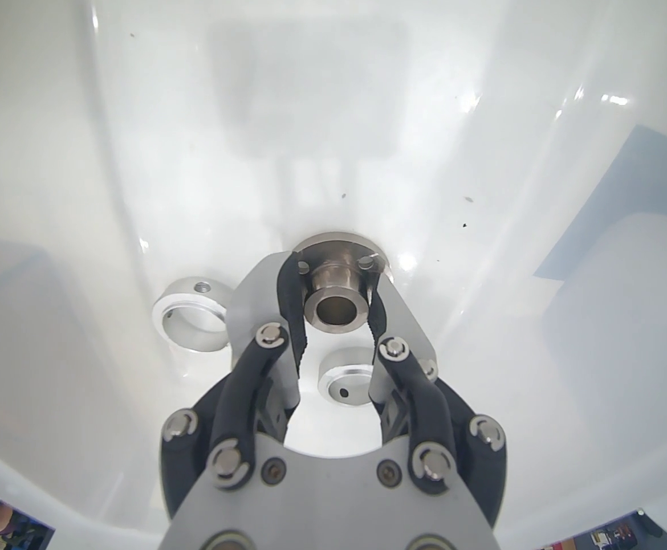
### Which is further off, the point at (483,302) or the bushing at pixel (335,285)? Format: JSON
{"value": "point at (483,302)"}

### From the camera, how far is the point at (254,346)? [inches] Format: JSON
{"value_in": 3}

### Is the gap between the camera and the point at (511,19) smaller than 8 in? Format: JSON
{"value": true}

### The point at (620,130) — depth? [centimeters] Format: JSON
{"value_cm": 10}

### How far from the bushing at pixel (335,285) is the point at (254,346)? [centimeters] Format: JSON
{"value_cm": 5}

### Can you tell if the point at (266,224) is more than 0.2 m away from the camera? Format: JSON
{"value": false}

